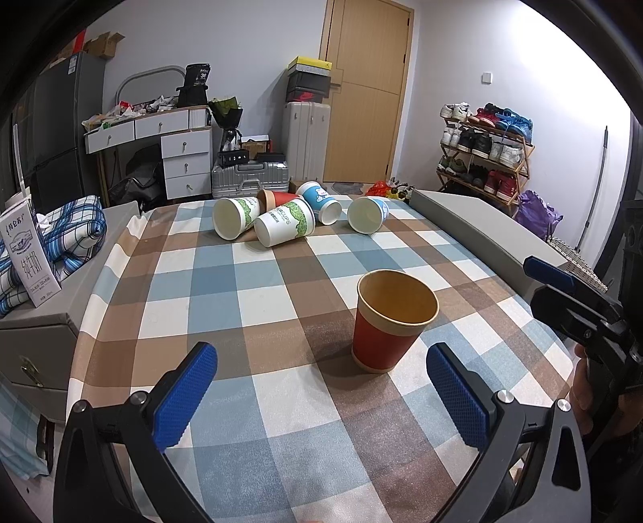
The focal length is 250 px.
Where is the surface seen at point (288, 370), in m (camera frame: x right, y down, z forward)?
(-0.031, 0.089, 0.218)

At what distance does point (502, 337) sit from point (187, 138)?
1.766m

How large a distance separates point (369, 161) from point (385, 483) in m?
2.512

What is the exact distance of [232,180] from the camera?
131.1cm

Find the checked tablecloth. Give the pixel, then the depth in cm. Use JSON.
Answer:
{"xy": [241, 298], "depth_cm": 29.0}

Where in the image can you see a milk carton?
(26, 254)

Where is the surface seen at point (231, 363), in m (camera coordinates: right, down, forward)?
(-0.086, 0.084, 0.215)

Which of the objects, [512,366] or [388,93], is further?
[388,93]

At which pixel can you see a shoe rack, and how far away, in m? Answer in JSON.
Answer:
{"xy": [486, 149], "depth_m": 1.104}

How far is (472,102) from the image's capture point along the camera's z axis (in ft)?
4.230

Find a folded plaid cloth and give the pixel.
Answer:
(76, 237)

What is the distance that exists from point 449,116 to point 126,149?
2.470 meters

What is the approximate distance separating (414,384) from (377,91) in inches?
96.94

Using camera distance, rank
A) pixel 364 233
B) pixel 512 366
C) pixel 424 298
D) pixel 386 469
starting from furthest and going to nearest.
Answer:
pixel 364 233, pixel 512 366, pixel 424 298, pixel 386 469

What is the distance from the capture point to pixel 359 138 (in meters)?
2.071

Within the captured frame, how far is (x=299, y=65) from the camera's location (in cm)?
123.3

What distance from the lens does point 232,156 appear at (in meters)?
1.246

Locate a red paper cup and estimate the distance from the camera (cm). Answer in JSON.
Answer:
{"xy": [388, 322], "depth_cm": 17.3}

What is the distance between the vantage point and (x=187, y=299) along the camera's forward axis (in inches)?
10.79

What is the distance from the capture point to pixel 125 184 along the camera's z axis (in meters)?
1.241

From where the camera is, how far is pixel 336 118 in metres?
1.883

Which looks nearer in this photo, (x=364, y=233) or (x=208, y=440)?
(x=208, y=440)
